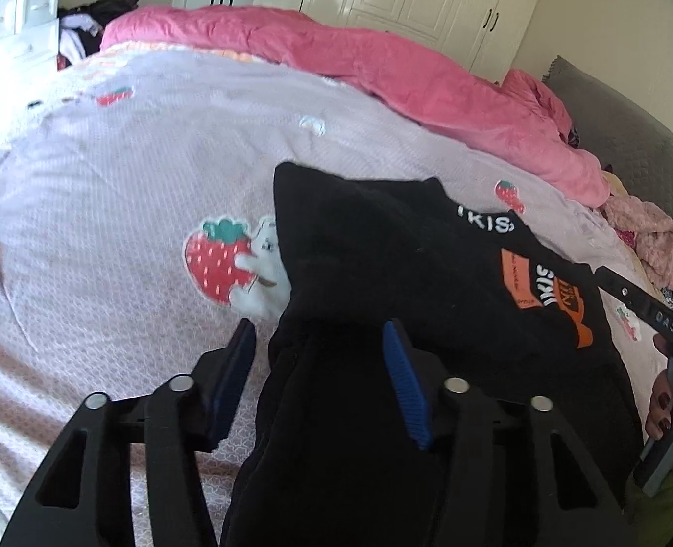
The surface at (380,23) lies at a distance from the surface at (263,256) of about 267.9 centimeters.
Between the surface at (119,129) and the surface at (348,249), the distance is 26.9 centimeters.
Comparing how far the surface at (231,145) and the surface at (263,256) are from the camera, the farther is the surface at (231,145).
Measured in 3D, the distance from the surface at (201,30) to the surface at (231,145) is 53.6 centimeters.
The surface at (119,129) is at a depth of 22.6 centimeters.
The camera sees the surface at (348,249) at a depth of 18.8 centimeters.
The depth at the surface at (380,23) is 186.0 centimeters.
From the viewpoint of this photo, the surface at (201,30) is 48.2 centimeters away.
